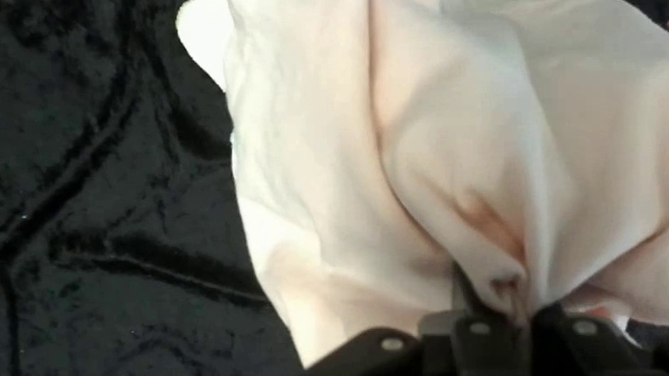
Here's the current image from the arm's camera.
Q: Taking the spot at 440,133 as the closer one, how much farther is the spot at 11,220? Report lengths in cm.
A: Along the optical axis, the spot at 11,220 lies beyond the spot at 440,133 by 31.7 cm.
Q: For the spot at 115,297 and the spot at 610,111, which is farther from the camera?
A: Between the spot at 115,297 and the spot at 610,111, the greater distance from the camera belongs to the spot at 115,297.
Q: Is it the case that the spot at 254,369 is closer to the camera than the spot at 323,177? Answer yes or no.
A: no
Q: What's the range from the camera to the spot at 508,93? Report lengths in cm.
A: From the look of it, the spot at 508,93 is 14.0 cm from the camera.
